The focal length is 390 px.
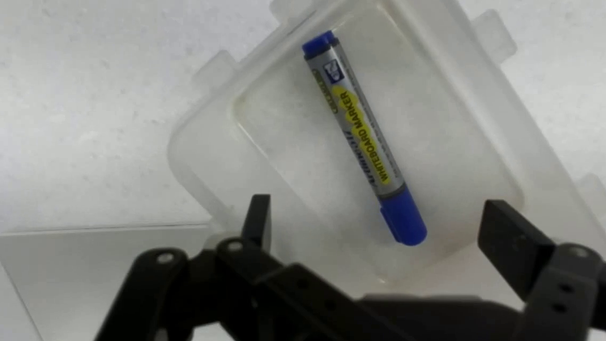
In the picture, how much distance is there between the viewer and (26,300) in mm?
270

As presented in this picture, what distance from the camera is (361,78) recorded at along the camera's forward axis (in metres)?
0.212

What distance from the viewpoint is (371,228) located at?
0.248 meters

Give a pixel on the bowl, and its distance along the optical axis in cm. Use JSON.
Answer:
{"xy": [196, 145], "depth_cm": 23.5}

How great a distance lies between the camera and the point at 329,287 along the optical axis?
0.300 ft

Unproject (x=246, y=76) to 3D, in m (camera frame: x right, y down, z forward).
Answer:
(-0.031, -0.052, 0.216)

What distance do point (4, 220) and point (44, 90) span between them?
0.343 feet

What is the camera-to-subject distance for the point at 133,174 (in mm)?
247

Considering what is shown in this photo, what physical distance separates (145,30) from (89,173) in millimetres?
100

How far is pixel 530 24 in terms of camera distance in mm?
195

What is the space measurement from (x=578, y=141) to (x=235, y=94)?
0.193 metres

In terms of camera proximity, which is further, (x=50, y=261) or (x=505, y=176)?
(x=50, y=261)

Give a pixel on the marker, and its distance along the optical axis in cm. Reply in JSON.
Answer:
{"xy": [366, 129], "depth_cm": 20.0}

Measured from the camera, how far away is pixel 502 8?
0.193 meters

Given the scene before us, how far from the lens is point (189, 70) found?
218 millimetres

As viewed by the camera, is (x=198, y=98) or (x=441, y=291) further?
(x=441, y=291)

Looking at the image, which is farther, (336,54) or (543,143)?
(543,143)

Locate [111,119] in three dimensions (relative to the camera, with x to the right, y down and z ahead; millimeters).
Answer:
(-114, -30, 233)

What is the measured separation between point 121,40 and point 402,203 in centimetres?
17.8
